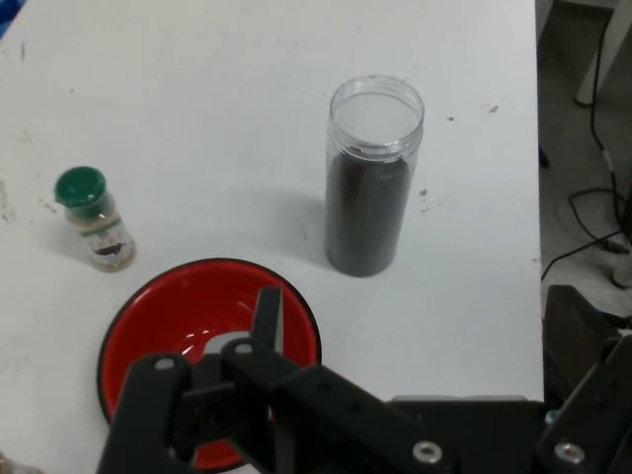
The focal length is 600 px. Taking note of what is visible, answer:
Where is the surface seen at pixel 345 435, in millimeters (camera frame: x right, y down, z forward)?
(5, 34, 102)

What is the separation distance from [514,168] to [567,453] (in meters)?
0.513

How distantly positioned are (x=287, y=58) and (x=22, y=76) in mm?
286

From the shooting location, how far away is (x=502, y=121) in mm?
606

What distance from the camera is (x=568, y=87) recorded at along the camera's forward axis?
4.441ft

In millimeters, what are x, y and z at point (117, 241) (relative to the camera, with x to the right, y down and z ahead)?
(-165, 4, 495)

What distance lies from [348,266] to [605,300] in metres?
0.777

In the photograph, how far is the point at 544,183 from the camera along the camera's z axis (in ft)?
4.017

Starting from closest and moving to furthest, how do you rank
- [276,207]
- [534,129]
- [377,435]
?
[377,435]
[276,207]
[534,129]

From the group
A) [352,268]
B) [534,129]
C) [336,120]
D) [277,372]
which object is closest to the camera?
[277,372]

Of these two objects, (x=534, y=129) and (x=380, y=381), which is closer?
(x=380, y=381)

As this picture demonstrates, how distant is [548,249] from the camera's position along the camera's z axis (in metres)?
1.148

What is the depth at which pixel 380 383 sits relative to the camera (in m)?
0.470

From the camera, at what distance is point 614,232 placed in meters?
1.163

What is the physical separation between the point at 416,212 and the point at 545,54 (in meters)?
1.045

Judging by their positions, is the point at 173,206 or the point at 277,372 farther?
the point at 173,206

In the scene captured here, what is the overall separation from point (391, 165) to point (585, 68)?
1.193 meters

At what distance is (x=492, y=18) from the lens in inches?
27.04

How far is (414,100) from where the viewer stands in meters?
0.389

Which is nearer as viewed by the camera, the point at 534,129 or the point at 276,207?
the point at 276,207

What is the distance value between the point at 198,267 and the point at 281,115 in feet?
0.739

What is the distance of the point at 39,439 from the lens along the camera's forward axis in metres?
0.450

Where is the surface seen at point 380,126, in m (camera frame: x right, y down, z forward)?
(0.042, -0.072, 0.391)
